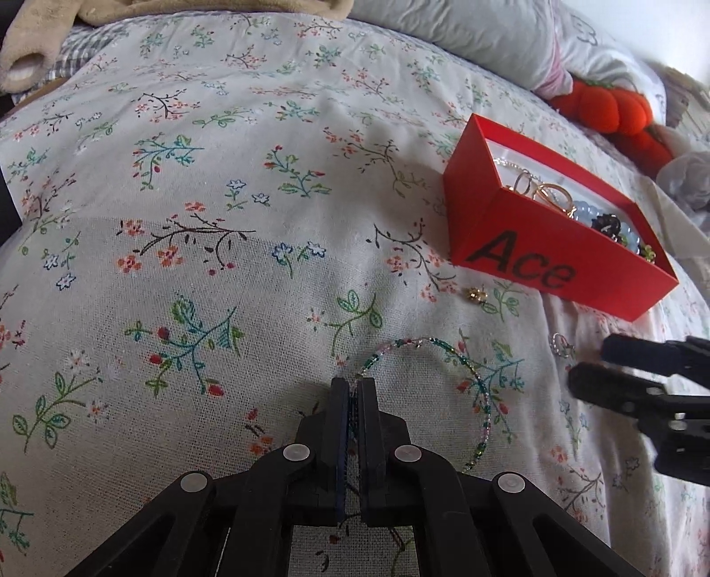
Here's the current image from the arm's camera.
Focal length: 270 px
[request] farther from camera: the point at <285, 161> or the point at <435, 457>?
[reply] The point at <285, 161>
[request] What's the camera-distance offset of the point at <604, 334> beyond the point at <511, 391>?
[reply] 3.8 centimetres
[request] Can you tell how far the point at <386, 170> is from the camera?
[reply] 20.5 centimetres
[request] Compute the norm of the vector from the point at <511, 391> to the point at <201, 207>.
[reply] 17.2 centimetres
